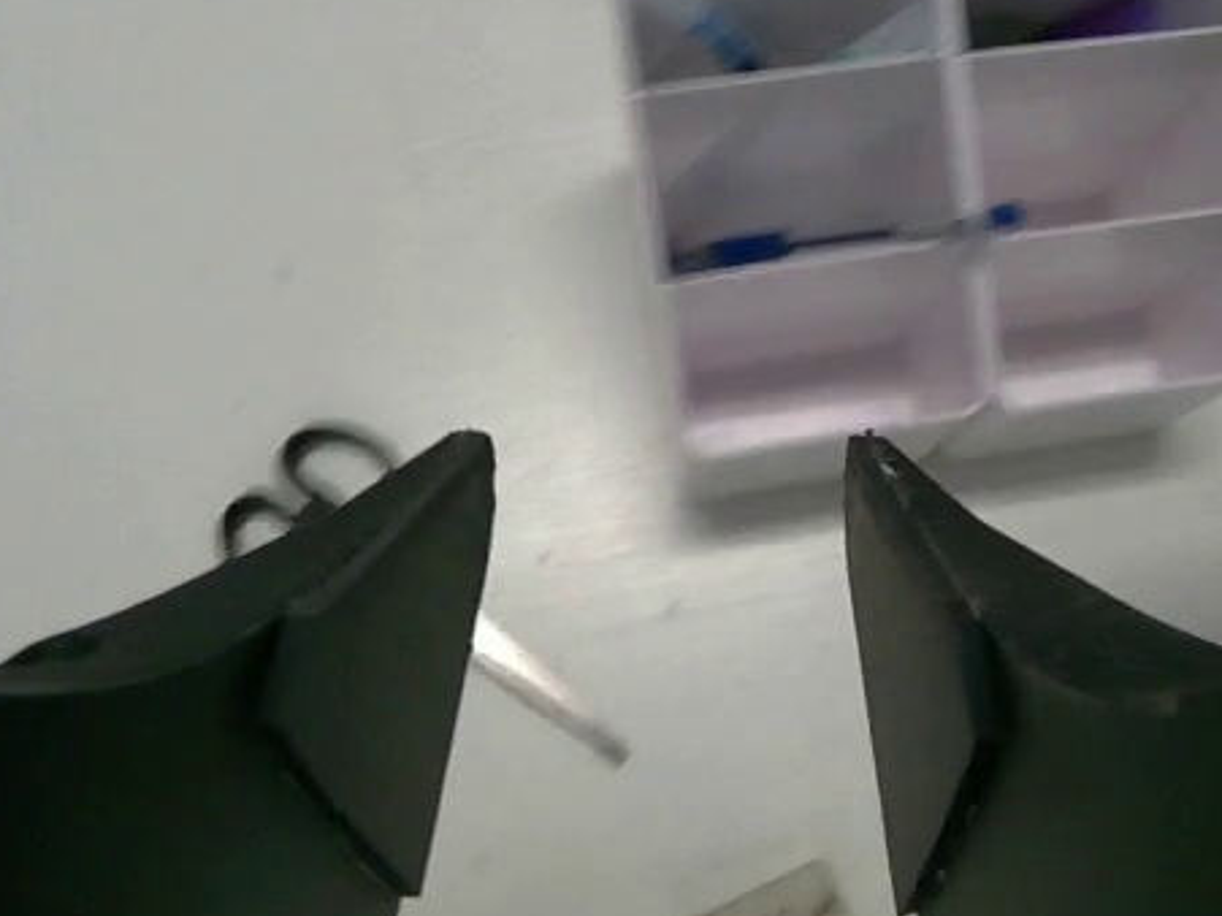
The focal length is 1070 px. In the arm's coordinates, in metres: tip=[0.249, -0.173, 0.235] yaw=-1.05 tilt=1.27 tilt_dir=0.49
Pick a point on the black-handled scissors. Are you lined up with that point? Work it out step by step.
Black-handled scissors: pixel (280, 502)
Going straight down, the gripper lands at: (625, 636)
Error right in the image ≈ -0.121 m
Error up in the image ≈ 0.044 m
Image right, in the arm's axes = (cos(yaw), sin(yaw)) = (cos(-1.05), sin(-1.05)) = (0.498, -0.867)
Image up, in the arm's axes = (-sin(yaw), cos(yaw)) = (0.867, 0.498)
Move = error right × image right + error up × image up = -0.121 × (0.498, -0.867) + 0.044 × (0.867, 0.498) = (-0.022, 0.127) m
New position = tip + move = (0.249, -0.173) + (-0.022, 0.127) = (0.227, -0.046) m
Distance to move = √((-0.022)² + 0.127²) = 0.129 m
Lined up (within 0.02 m)? 0.129 ≥ 0.02, so no
